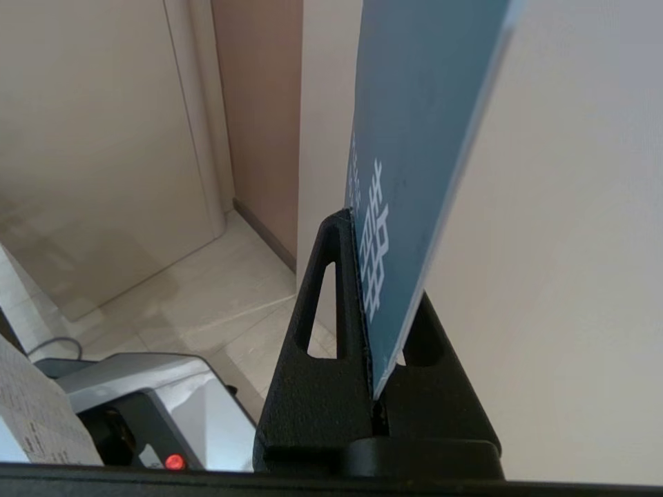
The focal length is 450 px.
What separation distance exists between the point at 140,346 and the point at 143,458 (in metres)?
0.40

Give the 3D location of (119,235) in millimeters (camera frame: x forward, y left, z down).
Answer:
(943, 463, -29)

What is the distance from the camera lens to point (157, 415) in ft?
2.15

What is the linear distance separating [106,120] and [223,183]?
38.4 centimetres

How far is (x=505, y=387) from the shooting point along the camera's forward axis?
0.65 meters

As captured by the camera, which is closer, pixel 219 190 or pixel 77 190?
pixel 77 190

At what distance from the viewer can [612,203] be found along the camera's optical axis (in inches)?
15.13

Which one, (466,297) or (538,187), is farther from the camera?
(466,297)

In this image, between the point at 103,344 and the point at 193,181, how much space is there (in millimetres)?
423

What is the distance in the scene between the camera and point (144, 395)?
26.46 inches

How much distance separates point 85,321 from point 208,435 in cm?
55.0

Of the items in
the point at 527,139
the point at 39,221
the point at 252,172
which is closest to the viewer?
the point at 527,139

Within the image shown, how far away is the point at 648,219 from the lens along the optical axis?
0.37 metres

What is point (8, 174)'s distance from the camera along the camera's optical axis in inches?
27.32

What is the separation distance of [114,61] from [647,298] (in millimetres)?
794

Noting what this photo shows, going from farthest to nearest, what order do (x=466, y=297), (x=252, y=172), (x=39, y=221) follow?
(x=252, y=172) → (x=39, y=221) → (x=466, y=297)

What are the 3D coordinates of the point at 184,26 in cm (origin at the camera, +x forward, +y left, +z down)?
(77.5, 26.2, -39.4)

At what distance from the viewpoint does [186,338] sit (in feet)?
3.31

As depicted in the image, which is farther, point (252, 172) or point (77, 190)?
point (252, 172)

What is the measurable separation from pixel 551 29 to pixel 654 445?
17.99 inches

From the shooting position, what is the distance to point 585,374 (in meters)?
0.52

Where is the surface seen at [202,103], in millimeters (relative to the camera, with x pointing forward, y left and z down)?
(903, 267, -297)

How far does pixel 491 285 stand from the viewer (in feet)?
1.81
